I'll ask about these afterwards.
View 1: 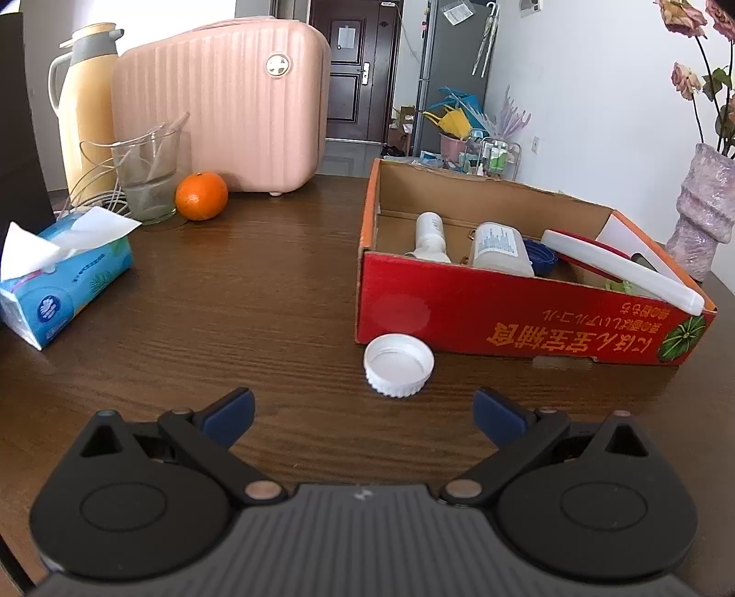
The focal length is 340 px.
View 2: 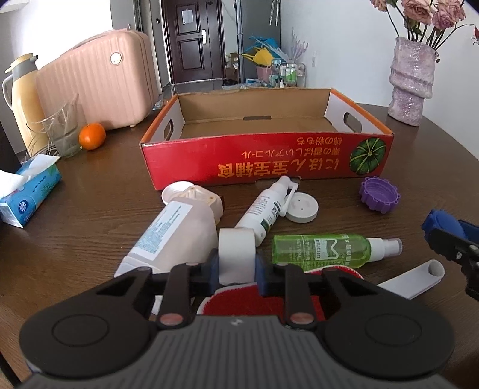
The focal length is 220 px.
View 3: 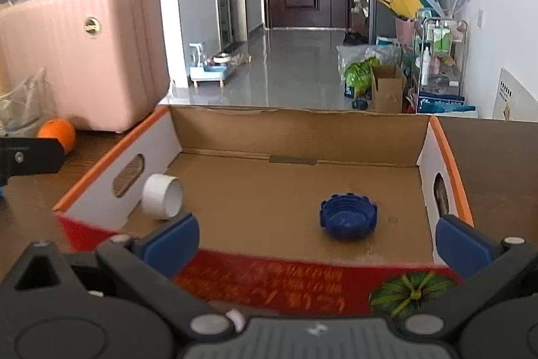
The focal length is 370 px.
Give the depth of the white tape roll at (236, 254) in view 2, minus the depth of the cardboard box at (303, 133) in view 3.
-11.6 inches
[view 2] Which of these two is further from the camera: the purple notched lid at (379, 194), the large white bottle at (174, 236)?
The purple notched lid
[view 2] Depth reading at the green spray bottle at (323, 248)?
~6.6 inches
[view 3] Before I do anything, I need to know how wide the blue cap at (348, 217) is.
~2.1 inches
